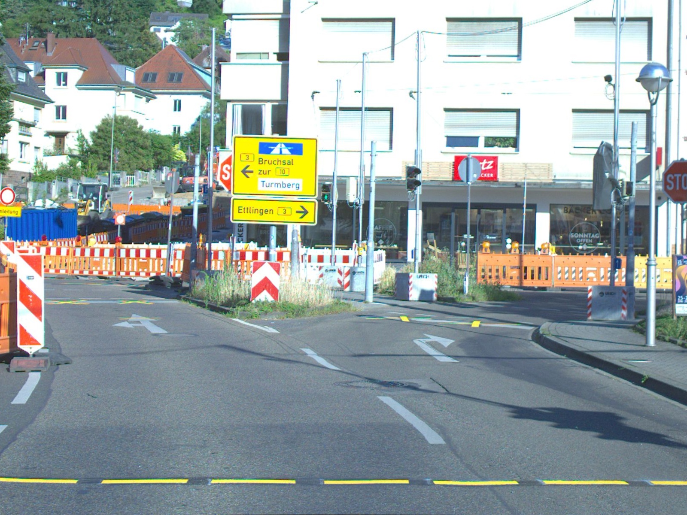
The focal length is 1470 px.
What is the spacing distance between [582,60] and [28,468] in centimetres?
4069

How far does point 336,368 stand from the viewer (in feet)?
55.4

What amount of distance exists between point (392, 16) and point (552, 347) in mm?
29757

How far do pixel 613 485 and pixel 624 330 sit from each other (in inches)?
541

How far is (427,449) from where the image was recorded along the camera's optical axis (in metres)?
10.6

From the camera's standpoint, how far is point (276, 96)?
5057 cm

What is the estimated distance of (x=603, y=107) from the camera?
48.1 meters

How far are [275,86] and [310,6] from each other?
2999mm

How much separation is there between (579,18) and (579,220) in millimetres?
7858

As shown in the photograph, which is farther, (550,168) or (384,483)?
(550,168)

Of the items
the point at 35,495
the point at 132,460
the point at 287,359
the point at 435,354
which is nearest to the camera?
the point at 35,495

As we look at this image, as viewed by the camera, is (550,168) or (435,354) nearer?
(435,354)

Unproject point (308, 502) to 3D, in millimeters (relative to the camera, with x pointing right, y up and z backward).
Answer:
(-198, -1391, -8418)

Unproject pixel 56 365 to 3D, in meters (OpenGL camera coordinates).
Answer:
(-3.14, -1.18, -16.06)

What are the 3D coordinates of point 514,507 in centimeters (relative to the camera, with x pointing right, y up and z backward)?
(97, -141, -837)

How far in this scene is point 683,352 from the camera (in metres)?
18.6

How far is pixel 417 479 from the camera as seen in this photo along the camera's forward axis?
30.7ft

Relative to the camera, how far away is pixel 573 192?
48.2 meters

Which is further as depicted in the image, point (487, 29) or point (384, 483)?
point (487, 29)

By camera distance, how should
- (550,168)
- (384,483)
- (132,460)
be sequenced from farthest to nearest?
(550,168) → (132,460) → (384,483)

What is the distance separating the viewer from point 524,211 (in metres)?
53.1

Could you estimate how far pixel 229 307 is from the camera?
1113 inches

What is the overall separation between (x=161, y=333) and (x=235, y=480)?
1305 cm
